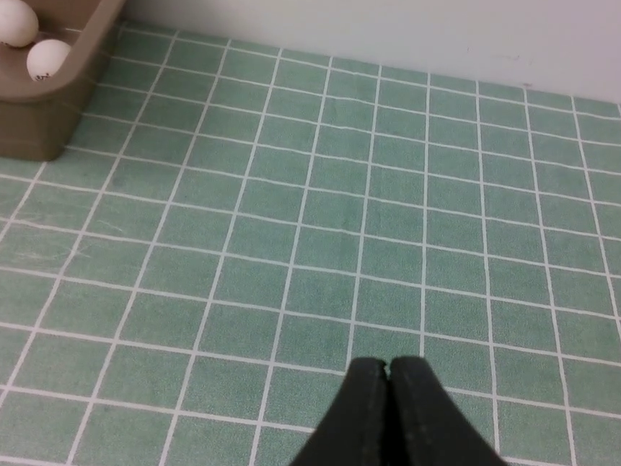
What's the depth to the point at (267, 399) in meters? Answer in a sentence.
The distance between the camera and the point at (267, 399) comes out to 0.398 m.
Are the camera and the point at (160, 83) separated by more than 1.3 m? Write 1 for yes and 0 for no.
0
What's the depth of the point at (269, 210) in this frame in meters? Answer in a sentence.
The point at (269, 210) appears at a camera distance of 0.498 m.
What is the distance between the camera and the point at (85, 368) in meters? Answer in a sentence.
The z-distance from the camera to the point at (85, 368) is 0.401 m.
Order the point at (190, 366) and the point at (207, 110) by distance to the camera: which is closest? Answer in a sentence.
Comparing how far the point at (190, 366) and the point at (207, 110) are from the camera, the nearer is the point at (190, 366).
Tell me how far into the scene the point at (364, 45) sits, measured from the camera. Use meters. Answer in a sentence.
The range from the camera to the point at (364, 45) is 0.626 m.
